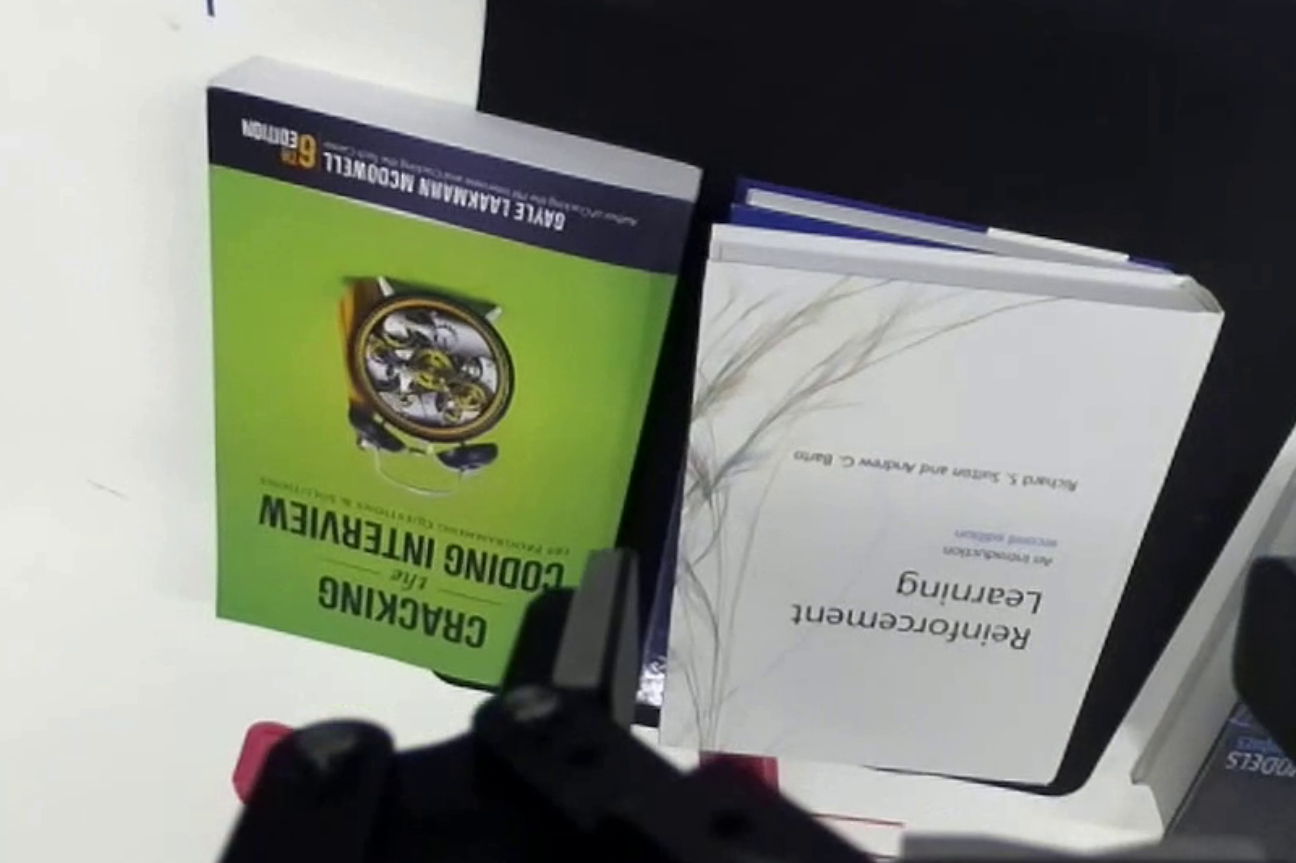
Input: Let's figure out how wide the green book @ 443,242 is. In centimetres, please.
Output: roughly 17.4 cm
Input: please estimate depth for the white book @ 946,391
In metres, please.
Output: Maybe 0.407 m.
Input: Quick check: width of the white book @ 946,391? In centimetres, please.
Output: I'd say 18.0 cm.
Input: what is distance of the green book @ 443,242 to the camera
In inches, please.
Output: Estimated at 16.4 in.
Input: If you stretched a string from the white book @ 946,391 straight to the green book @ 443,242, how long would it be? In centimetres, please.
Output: Somewhere around 19.6 cm.
